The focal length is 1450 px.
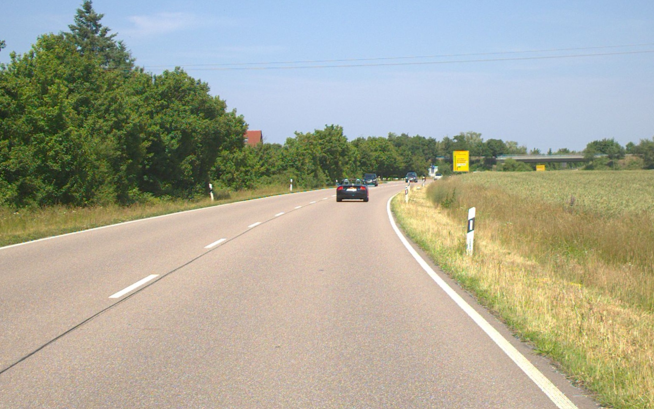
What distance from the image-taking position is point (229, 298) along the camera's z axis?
682 inches

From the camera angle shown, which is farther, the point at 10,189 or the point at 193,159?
the point at 193,159

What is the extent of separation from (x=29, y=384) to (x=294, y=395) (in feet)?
6.33

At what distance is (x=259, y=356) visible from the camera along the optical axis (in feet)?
39.5

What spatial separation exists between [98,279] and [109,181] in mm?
40231

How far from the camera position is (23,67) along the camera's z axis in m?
57.5

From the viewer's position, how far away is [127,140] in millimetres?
60518

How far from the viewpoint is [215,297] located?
690 inches

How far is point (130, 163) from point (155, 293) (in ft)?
160

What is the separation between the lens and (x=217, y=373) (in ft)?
36.0

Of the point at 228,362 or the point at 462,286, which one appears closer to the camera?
the point at 228,362

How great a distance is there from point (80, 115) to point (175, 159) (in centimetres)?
1903

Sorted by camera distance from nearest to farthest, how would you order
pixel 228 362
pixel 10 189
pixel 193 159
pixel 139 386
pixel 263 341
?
pixel 139 386
pixel 228 362
pixel 263 341
pixel 10 189
pixel 193 159

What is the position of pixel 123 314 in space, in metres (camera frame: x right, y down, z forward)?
(-2.15, 1.15, 15.28)

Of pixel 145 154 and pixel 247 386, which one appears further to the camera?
pixel 145 154

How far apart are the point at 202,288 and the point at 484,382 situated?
8.78 meters

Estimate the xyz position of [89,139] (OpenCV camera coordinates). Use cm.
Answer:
(-926, -251, 5647)

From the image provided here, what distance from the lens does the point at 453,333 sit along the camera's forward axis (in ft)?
45.6

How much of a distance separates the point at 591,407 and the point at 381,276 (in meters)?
11.7

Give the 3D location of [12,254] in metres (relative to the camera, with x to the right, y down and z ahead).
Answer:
(-5.70, 0.89, 26.23)

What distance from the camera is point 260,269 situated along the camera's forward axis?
22.6 m

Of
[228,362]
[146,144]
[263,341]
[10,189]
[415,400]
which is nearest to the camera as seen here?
[415,400]

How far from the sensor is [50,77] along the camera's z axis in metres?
57.4
